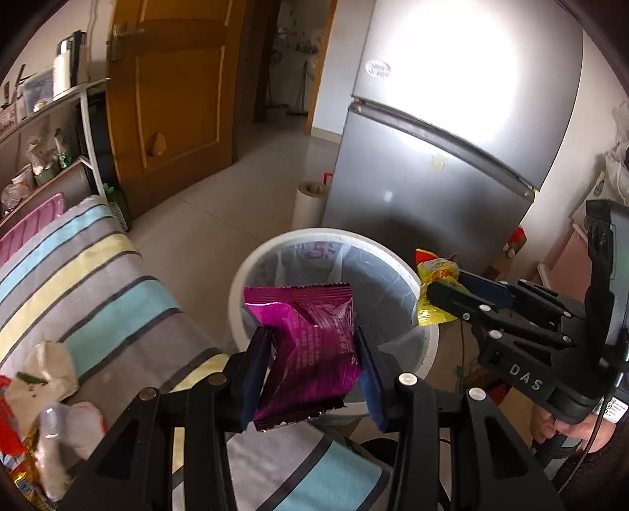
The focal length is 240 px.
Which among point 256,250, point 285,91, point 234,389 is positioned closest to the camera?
point 234,389

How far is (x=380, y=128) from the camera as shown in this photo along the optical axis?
18.03 inches

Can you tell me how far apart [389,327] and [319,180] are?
4.388 ft

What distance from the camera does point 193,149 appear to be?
1.10m

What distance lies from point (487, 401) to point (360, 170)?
0.57 meters

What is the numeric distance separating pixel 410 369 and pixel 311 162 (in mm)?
1734

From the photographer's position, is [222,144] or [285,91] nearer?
[222,144]

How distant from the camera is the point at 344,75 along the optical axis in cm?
167.0

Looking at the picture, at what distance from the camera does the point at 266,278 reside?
1.024 ft

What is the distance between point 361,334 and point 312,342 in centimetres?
2.3

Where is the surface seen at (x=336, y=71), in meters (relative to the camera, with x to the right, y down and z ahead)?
(0.234, -1.830, 1.665)

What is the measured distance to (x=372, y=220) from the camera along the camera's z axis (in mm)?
612

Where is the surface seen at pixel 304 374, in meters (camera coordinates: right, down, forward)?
(-0.002, 0.042, 0.092)

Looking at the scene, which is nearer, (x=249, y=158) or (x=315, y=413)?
(x=315, y=413)

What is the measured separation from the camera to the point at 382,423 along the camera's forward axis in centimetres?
6.2

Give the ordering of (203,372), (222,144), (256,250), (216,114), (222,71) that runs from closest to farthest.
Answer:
(203,372)
(256,250)
(222,71)
(216,114)
(222,144)

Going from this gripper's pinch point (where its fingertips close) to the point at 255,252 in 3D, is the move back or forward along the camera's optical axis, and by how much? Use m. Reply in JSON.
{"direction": "forward", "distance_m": 0.158}

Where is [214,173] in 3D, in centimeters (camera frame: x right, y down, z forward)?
(-60.9, -61.5, 136.4)

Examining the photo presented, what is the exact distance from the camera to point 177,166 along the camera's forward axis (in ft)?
3.50

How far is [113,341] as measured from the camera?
14.1 cm

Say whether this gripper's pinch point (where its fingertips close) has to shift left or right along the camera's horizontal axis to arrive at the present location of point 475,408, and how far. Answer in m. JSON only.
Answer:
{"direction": "right", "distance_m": 0.052}

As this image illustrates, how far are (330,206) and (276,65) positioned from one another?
110.54 inches

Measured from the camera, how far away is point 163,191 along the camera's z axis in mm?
1065

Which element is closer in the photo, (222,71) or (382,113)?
(382,113)

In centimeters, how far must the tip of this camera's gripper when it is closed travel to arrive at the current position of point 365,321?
29.7

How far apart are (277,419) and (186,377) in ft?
0.30

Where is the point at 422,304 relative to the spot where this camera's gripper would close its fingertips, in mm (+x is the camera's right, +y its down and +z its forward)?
(84, -9, 36)
